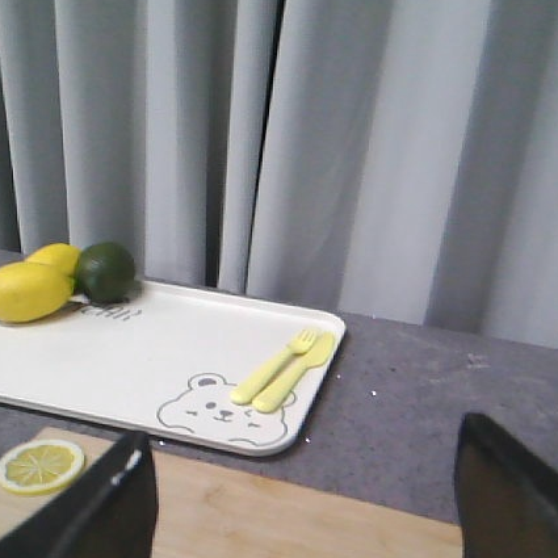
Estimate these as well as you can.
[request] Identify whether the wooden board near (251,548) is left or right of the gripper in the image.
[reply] Left
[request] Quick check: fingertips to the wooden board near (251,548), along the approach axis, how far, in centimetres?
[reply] About 23 cm
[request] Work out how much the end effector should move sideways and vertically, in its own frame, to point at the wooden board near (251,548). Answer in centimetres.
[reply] Left: 3 cm / down: 23 cm
